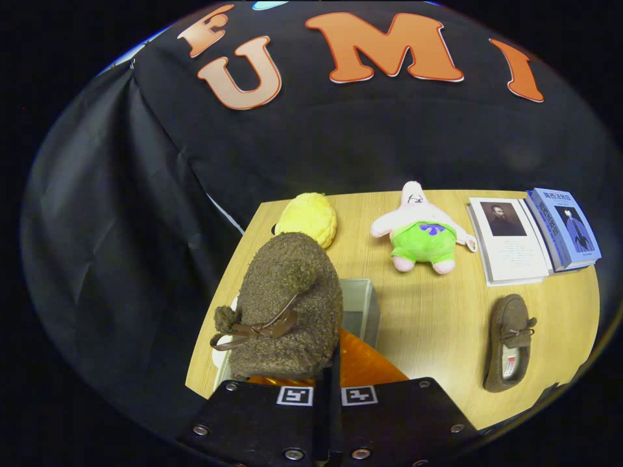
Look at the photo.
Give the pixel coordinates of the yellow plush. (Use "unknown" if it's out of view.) (308, 219)
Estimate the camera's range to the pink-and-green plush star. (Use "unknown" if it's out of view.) 35.1 centimeters
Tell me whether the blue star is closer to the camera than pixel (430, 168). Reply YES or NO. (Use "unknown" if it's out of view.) unknown
